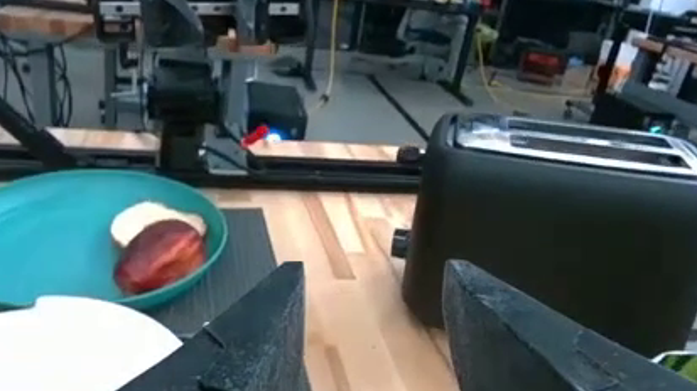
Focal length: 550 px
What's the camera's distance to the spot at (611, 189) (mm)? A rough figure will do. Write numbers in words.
four hundred twenty-eight millimetres
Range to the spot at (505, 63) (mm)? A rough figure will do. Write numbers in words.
five thousand sixty-nine millimetres
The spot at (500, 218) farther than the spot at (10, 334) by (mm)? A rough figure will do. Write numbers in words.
one hundred thirty-one millimetres
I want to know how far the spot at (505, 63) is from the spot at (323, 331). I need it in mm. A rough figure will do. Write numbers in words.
four thousand nine hundred ninety-one millimetres
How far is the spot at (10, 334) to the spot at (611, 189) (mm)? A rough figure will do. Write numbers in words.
four hundred twenty-six millimetres
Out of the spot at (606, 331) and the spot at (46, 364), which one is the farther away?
the spot at (606, 331)
